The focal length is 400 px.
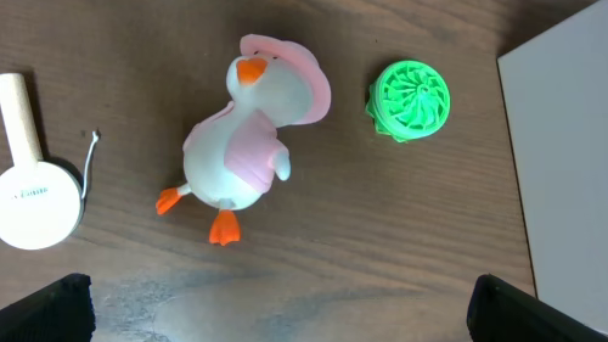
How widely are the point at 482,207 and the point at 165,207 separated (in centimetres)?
21.6

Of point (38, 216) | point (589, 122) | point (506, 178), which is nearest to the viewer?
point (38, 216)

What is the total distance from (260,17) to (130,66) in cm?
9.4

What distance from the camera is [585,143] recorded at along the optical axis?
0.789ft

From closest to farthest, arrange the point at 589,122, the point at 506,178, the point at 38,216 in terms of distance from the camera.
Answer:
1. the point at 38,216
2. the point at 589,122
3. the point at 506,178

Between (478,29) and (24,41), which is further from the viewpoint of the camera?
(478,29)

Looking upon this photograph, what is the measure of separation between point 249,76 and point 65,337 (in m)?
0.164

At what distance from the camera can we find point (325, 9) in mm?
282

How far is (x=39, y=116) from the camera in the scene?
0.755ft

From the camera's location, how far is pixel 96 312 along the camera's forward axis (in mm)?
225

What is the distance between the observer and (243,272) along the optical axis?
24.7 cm

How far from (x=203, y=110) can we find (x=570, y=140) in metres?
0.229

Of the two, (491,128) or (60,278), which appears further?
(491,128)

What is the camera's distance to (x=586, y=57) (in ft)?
0.770

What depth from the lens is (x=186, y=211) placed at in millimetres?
244

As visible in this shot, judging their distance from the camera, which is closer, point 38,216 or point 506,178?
point 38,216

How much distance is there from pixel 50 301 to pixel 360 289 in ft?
0.695

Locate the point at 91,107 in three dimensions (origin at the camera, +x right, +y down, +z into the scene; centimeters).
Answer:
(-13.4, -4.0, 23.8)

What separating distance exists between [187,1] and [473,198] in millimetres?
242

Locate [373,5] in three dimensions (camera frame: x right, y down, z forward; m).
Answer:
(0.051, -0.122, 0.291)

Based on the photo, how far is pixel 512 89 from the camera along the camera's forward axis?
11.59 inches

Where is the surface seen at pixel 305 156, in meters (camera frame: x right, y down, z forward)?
(0.001, -0.010, 0.265)

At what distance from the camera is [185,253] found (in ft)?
0.789
